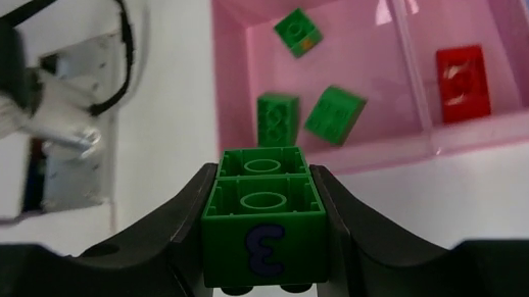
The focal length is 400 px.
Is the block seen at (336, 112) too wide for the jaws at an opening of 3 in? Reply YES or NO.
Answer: NO
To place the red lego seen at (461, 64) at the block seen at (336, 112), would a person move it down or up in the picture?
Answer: down
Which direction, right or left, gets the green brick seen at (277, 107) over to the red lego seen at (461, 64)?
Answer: right
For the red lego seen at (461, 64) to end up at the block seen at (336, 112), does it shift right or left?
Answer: left
